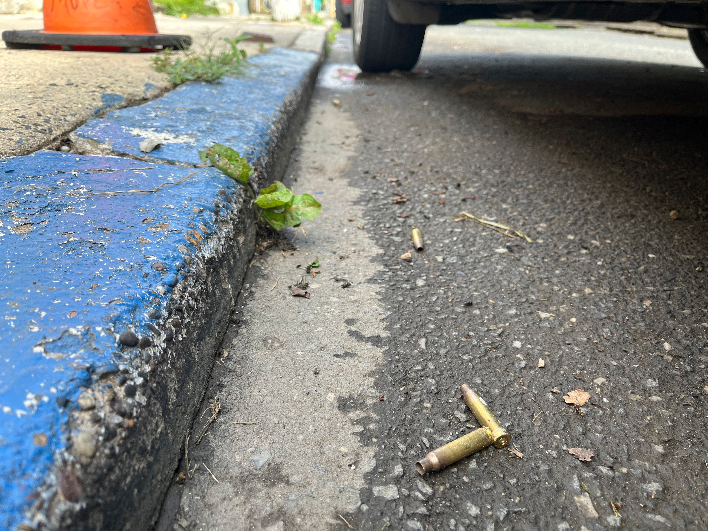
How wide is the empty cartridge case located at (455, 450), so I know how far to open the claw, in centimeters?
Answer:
1.1 centimeters
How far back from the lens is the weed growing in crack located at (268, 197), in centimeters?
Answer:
49.1 centimeters
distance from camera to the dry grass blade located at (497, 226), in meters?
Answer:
0.553 meters
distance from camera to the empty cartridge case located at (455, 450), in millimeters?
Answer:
348 millimeters
